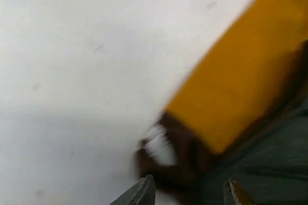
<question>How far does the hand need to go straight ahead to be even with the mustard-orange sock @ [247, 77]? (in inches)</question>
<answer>Approx. 3.8 in</answer>
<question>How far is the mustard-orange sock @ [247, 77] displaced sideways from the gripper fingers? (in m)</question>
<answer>0.034 m to the right</answer>
